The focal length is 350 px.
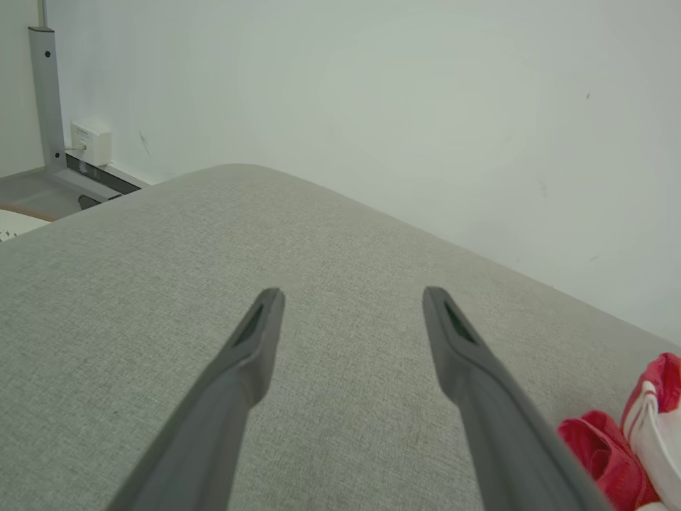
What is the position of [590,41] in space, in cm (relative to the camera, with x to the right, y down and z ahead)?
(40.8, -35.0, 55.1)

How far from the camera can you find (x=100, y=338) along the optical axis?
0.663 feet

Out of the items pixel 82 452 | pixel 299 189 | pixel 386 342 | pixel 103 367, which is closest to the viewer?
pixel 82 452

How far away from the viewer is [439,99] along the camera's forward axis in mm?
645

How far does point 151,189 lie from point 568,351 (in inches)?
17.82

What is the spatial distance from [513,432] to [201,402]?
59 millimetres

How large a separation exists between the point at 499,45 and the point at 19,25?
88.5 centimetres

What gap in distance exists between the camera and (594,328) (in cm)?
37.6

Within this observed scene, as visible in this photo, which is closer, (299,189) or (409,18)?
(299,189)

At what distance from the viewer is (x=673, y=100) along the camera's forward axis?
54.4cm

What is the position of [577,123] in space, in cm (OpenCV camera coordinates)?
(41.5, -23.2, 59.6)

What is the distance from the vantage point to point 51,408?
0.545ft

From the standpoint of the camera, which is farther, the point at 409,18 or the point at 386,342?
the point at 409,18

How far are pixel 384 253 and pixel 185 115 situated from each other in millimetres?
677

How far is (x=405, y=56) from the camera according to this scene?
0.635 meters

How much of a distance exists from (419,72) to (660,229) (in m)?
0.533

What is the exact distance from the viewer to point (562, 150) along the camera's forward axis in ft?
2.024

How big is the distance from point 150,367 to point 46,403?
0.162 feet

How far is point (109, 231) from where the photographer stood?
0.290 meters

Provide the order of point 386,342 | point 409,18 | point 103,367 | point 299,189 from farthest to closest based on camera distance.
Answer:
point 409,18 > point 299,189 > point 386,342 > point 103,367

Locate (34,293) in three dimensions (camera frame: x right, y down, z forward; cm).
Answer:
(-19.9, 2.5, 21.9)

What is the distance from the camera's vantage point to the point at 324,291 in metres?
0.284

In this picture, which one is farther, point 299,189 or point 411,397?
point 299,189
